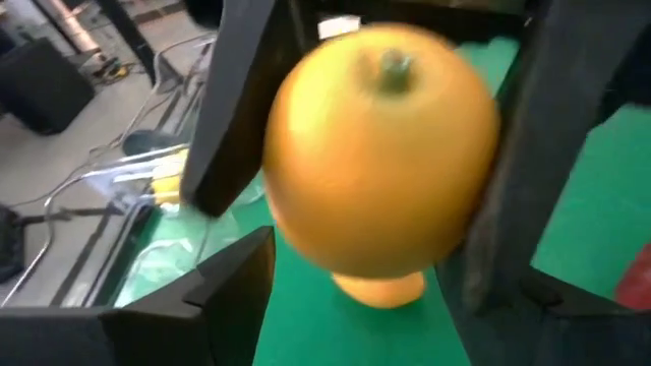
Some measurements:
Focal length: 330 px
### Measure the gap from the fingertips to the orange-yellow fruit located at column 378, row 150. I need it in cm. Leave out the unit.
5.8

